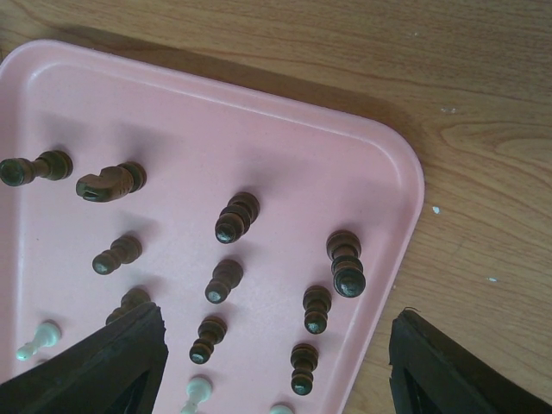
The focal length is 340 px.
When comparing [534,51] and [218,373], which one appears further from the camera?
[218,373]

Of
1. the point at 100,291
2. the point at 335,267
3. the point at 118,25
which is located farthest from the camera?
the point at 100,291

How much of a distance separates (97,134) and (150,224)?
56 millimetres

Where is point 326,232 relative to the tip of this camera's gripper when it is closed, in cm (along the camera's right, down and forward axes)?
(2.5, -2.0, 8.1)

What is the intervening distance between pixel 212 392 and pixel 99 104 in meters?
0.184

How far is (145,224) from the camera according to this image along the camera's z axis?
0.190 m

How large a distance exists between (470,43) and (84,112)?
0.192 metres

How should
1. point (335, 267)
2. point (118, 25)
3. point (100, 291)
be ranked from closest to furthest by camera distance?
point (335, 267) → point (118, 25) → point (100, 291)

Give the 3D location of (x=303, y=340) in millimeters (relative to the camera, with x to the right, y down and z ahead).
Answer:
(15, 77, 194)

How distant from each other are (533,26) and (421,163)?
0.234 ft

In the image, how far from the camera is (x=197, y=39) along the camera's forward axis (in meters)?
0.164

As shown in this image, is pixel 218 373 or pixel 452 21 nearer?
pixel 452 21

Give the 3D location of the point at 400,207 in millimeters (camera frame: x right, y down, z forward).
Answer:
(61, 0, 165)

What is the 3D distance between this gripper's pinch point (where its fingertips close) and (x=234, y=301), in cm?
10.4

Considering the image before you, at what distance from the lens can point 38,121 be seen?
18.3 cm

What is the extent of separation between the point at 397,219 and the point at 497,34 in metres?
0.092

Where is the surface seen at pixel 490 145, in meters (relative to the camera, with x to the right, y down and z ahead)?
(0.100, -0.029, 0.157)

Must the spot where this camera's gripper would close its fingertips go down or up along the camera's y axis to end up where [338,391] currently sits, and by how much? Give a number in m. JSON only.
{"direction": "down", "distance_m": 0.075}

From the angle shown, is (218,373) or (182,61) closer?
(182,61)

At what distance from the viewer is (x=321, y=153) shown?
0.546ft

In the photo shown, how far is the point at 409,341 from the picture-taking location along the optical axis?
0.080 m

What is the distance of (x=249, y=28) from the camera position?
6.27 inches

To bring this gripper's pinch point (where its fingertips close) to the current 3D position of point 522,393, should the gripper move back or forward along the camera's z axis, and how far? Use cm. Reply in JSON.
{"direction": "back", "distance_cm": 4.1}

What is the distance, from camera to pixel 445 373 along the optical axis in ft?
0.208

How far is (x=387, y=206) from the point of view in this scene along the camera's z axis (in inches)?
6.63

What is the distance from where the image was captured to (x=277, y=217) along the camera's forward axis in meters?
0.178

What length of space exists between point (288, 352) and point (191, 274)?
73 millimetres
